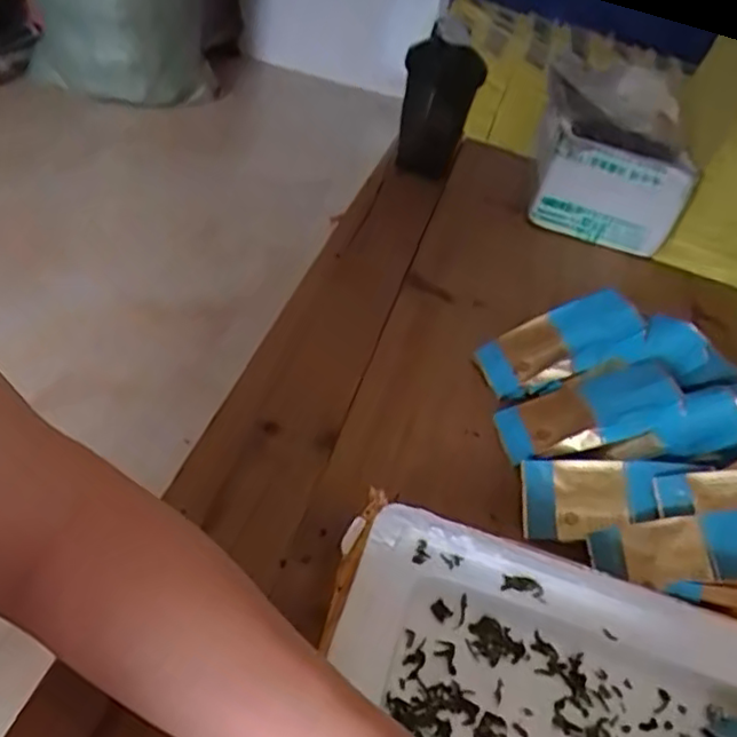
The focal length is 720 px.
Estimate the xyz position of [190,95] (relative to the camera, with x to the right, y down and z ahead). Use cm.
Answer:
(-46.9, -71.9, 190.7)

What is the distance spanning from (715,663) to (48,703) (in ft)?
1.084

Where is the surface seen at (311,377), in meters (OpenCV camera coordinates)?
(-0.040, 0.006, 0.509)

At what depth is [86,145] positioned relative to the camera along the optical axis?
1820mm

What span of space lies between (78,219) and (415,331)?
139.8cm

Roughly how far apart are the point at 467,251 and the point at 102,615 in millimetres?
710

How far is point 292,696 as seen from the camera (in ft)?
0.880

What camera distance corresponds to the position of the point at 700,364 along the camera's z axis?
1.846 ft

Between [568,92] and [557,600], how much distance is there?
0.539m

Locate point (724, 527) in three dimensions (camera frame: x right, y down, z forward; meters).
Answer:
(0.211, 0.094, 0.429)

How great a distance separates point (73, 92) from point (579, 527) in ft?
5.973

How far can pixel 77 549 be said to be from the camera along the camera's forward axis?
11.39 inches

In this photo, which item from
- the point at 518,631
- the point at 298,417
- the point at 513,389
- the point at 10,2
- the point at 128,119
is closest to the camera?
the point at 518,631

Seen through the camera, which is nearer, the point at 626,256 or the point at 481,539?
the point at 481,539

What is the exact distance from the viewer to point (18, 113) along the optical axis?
1870 mm

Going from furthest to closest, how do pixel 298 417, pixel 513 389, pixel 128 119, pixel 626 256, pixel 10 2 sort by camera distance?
pixel 10 2 > pixel 128 119 > pixel 626 256 > pixel 513 389 > pixel 298 417

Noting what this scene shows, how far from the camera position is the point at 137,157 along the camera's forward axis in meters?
1.802

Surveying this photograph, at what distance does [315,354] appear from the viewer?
521 mm

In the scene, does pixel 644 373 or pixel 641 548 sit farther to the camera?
pixel 644 373

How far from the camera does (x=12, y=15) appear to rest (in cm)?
200.1

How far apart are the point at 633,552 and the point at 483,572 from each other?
0.114 metres

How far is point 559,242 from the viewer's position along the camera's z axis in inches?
31.49
